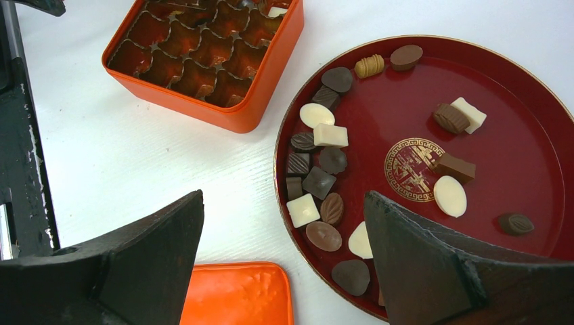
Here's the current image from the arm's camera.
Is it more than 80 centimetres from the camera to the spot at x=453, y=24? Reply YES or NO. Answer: NO
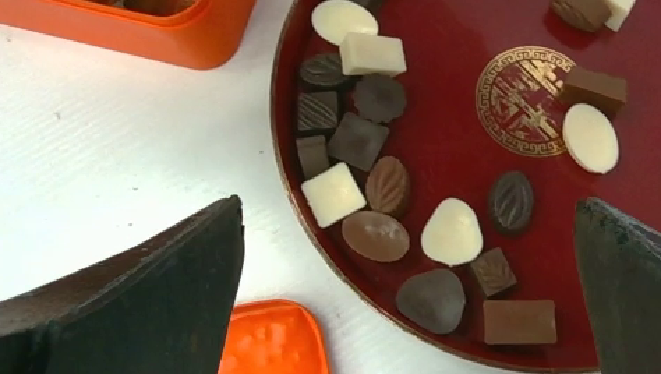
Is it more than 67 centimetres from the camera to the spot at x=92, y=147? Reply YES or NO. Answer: NO
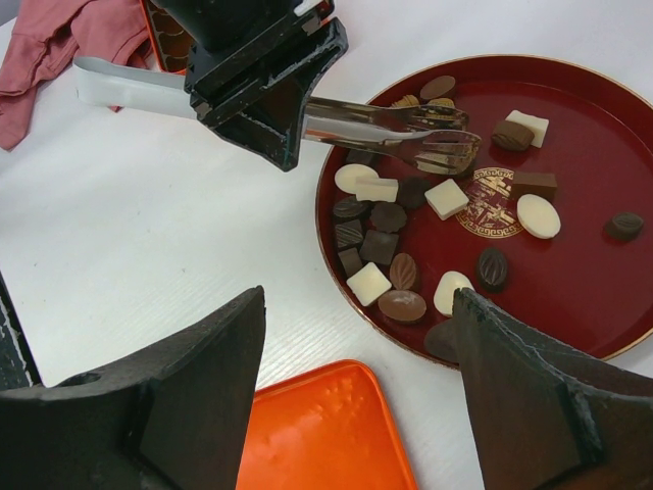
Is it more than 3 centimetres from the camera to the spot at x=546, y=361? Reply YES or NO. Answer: YES
